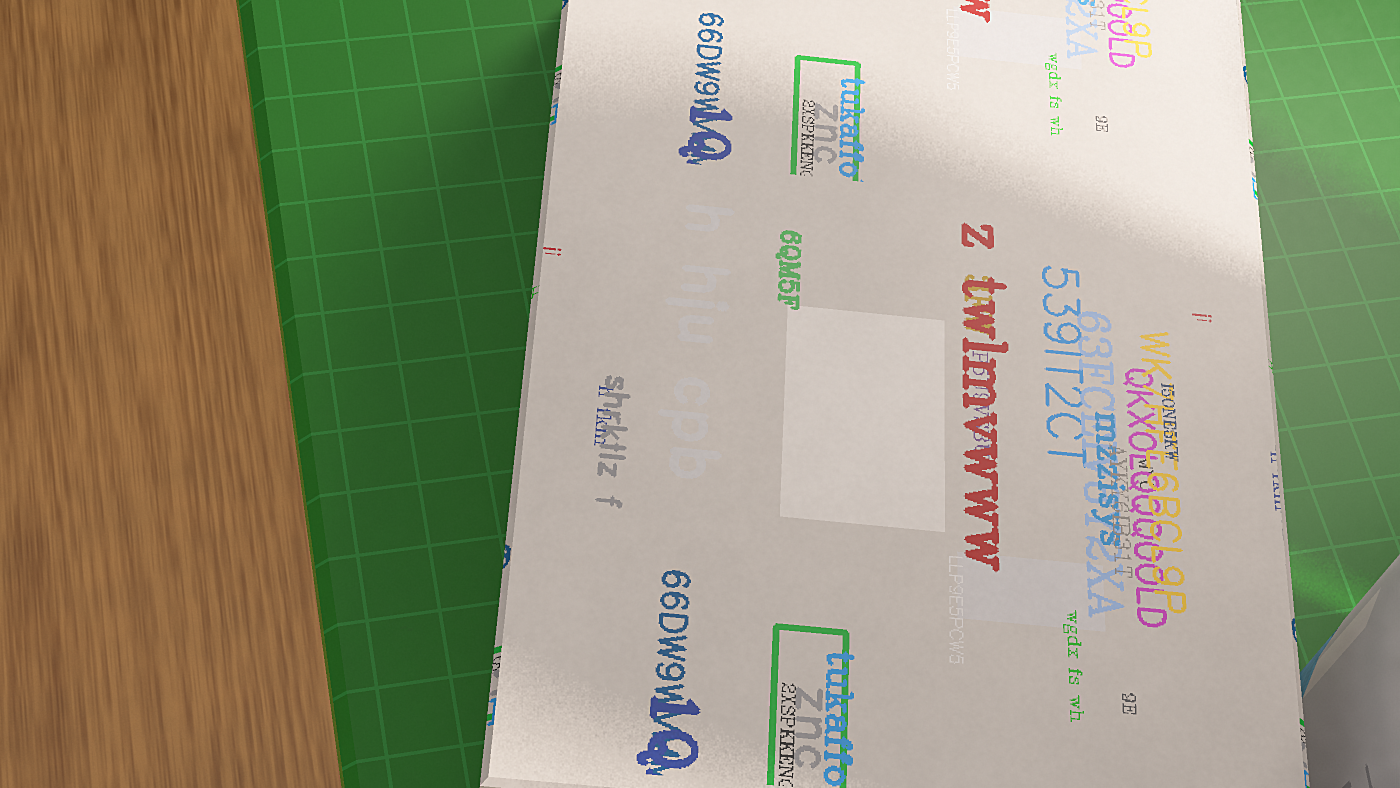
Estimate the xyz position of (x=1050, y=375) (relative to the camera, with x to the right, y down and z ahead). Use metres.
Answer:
(0.042, -0.002, 0.271)

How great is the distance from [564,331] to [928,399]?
4.4 centimetres

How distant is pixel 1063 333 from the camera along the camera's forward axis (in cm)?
27.5

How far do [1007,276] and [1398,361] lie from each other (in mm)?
110

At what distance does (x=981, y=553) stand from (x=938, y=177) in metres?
0.052

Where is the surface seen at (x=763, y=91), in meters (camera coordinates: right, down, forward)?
(0.008, -0.038, 0.288)

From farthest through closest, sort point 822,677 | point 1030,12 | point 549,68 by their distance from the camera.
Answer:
point 549,68 > point 1030,12 > point 822,677

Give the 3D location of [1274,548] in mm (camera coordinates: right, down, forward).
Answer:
(66, 18, 263)

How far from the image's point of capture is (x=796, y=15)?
295 millimetres

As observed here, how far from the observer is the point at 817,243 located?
27.7 centimetres

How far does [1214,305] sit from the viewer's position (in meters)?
0.279

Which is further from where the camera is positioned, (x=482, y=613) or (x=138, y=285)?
(x=138, y=285)

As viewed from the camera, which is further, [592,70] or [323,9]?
[323,9]

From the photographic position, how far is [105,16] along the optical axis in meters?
1.516

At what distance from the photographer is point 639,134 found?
0.927 feet

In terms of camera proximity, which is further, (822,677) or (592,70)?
(592,70)

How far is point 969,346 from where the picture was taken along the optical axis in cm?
27.2

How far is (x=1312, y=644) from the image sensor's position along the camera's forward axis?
333 mm

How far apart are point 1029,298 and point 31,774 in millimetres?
1082

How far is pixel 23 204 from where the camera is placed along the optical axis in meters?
1.436

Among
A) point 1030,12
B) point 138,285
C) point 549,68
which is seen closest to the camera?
point 1030,12

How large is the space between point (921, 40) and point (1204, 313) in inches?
2.03

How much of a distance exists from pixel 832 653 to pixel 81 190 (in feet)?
4.178
